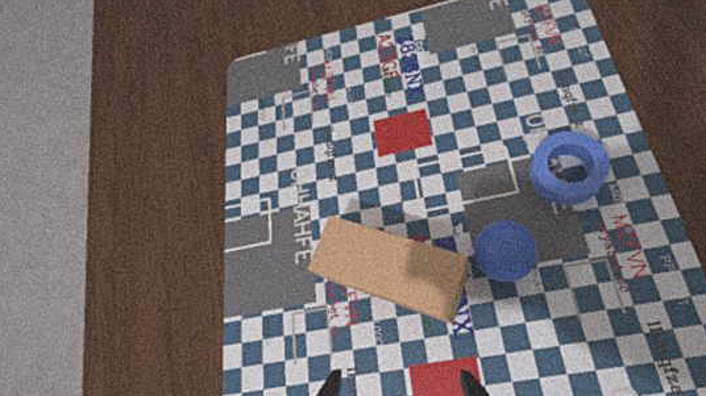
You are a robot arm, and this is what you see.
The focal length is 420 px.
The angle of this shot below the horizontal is 63°.
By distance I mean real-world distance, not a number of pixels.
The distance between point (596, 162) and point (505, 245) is 9.9 cm.
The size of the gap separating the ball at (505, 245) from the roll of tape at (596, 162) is 3.6 cm.
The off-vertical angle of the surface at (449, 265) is 90°.
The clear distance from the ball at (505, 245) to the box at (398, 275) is 0.5 cm.
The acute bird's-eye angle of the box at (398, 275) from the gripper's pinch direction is 20°.
